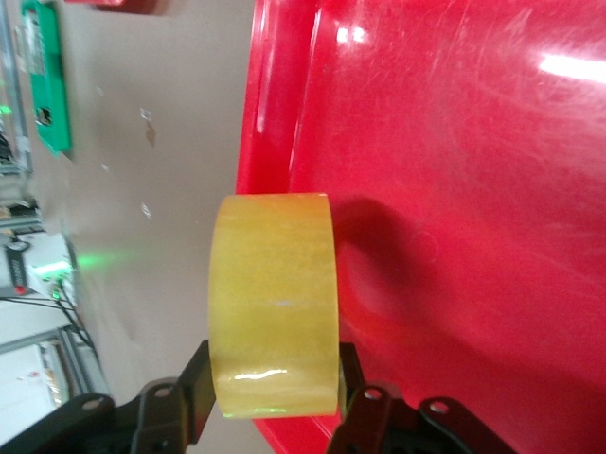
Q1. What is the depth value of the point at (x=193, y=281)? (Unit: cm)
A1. 41.5 cm

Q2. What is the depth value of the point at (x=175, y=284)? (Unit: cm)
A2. 46.1 cm

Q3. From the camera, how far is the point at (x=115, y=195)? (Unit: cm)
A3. 61.4 cm

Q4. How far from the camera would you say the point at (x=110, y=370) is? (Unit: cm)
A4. 89.3 cm

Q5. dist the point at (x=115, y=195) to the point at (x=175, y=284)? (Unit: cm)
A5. 25.3 cm

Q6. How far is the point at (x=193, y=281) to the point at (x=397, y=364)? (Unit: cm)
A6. 27.5 cm

